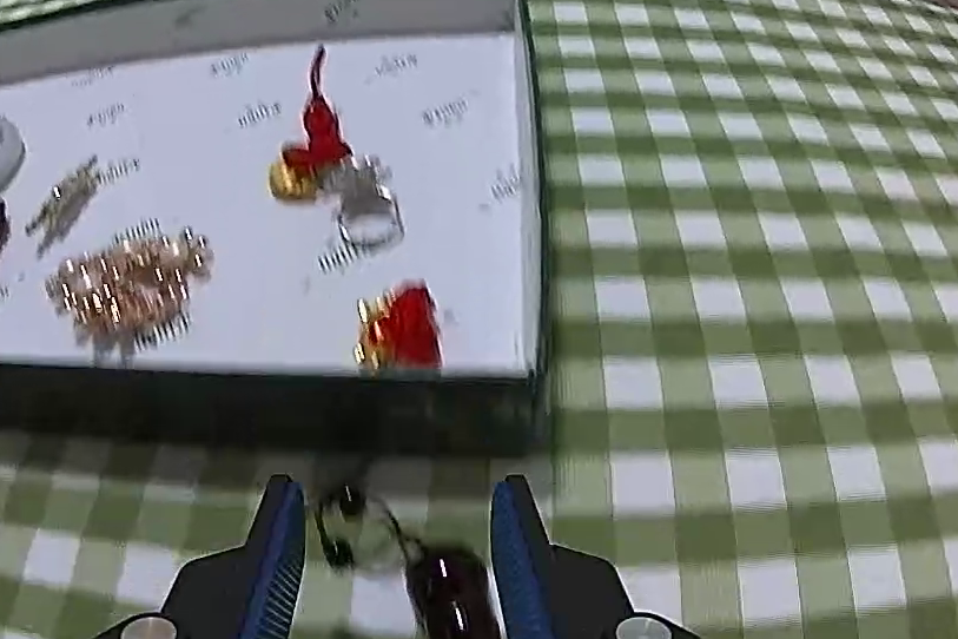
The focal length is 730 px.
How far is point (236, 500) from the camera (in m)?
0.170
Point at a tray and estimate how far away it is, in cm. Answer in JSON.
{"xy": [185, 87], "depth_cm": 29.5}
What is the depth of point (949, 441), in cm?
15.3
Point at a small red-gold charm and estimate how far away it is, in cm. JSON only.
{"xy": [401, 321], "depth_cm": 18.2}
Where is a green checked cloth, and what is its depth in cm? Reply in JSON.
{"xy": [931, 374], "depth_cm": 16.7}
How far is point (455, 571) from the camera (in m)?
0.139
